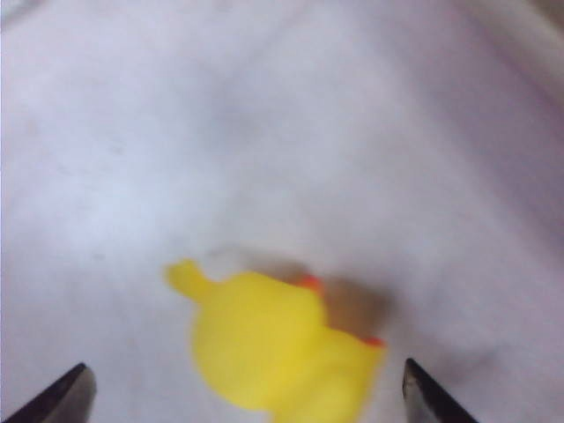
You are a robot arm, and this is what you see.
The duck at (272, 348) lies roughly 7 millimetres from the fingertips.
